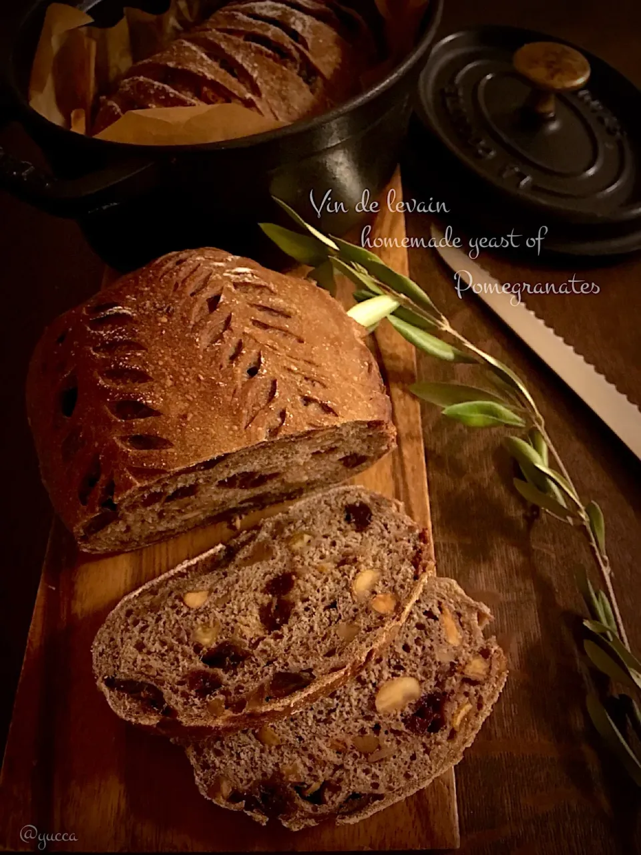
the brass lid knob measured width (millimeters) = 32
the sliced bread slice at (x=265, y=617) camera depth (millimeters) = 315
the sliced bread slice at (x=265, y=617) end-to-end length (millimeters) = 118
